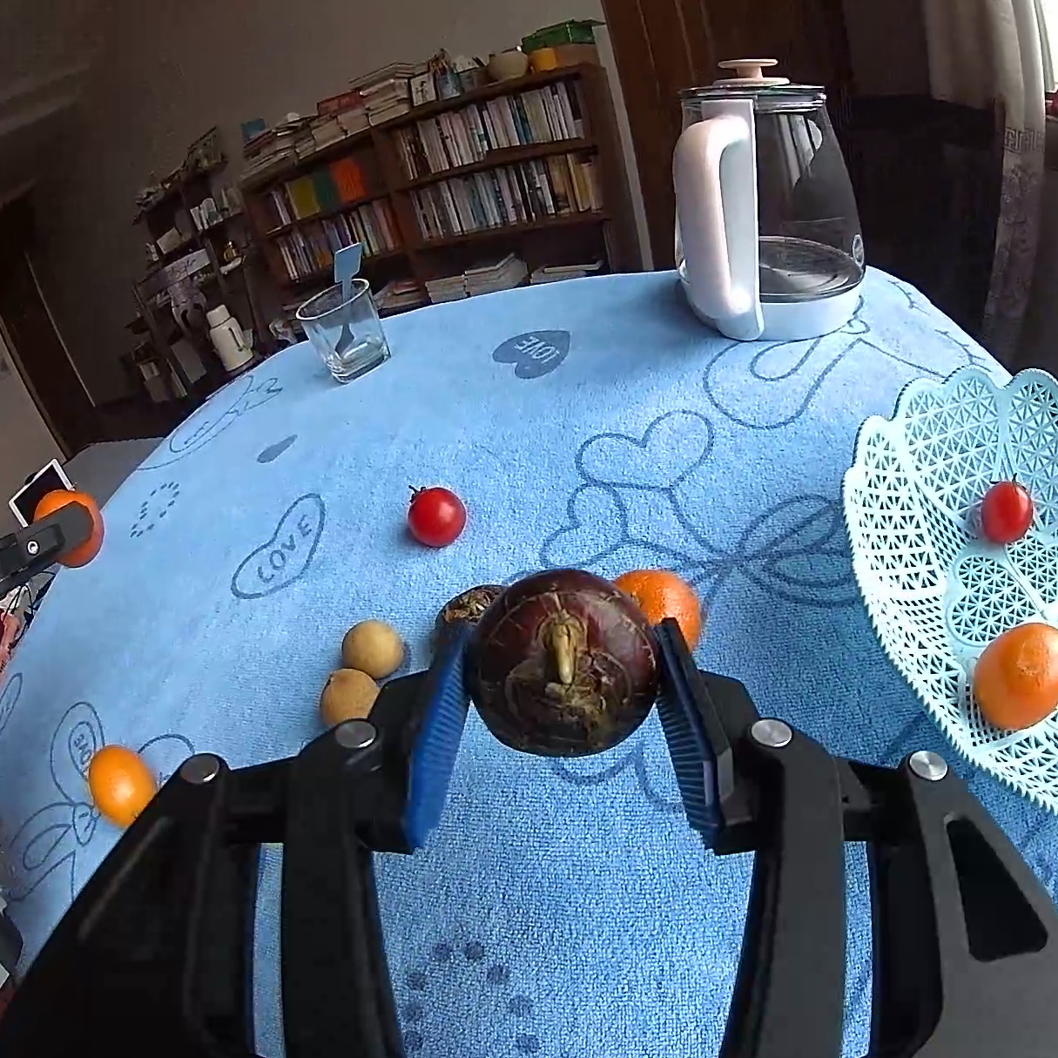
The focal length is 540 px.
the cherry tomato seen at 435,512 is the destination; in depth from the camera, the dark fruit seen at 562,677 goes farther
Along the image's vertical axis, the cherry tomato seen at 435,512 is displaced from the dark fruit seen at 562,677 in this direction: up.
